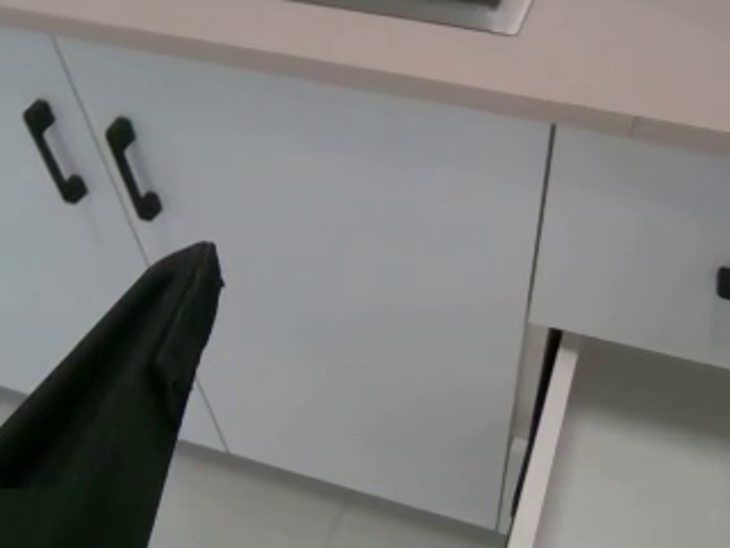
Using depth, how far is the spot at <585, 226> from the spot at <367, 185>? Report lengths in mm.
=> About 170 mm
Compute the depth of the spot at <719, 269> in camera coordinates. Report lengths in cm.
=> About 51.0 cm
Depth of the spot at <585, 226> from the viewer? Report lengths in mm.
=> About 529 mm
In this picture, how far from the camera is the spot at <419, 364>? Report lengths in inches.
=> About 28.3 in
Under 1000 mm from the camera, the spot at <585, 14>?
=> Yes
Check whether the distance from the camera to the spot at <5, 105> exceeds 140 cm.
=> No
